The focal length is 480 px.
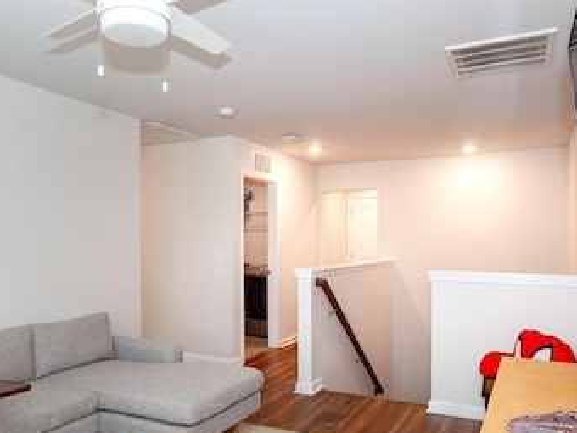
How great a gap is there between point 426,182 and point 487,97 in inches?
102

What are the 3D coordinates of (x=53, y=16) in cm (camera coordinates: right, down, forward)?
(-119, -101, 250)

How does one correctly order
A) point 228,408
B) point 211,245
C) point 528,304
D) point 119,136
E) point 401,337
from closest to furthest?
point 228,408, point 528,304, point 119,136, point 211,245, point 401,337

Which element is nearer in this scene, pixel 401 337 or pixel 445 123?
pixel 445 123

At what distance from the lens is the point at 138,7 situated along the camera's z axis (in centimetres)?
182

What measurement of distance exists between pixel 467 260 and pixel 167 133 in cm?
399

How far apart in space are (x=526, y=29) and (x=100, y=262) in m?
3.46

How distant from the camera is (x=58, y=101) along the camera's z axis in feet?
12.3

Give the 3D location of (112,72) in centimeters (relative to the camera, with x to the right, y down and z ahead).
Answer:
(-118, -96, 328)

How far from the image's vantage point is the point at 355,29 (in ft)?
8.64

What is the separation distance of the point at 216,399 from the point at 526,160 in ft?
15.9

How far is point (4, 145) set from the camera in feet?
11.0

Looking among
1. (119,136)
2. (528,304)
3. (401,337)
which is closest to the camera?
(528,304)

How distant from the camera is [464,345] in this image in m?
3.61

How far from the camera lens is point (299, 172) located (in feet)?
21.3

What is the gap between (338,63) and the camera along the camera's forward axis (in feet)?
10.2

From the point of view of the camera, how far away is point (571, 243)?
17.5 feet

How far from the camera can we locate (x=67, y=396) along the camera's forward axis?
8.79 feet

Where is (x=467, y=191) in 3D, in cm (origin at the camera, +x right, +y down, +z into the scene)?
(227, -31, 617)

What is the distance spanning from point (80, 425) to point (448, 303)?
8.81 feet

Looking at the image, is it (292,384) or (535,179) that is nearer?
(292,384)

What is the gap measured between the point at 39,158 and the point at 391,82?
263cm

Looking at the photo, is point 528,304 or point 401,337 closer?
point 528,304
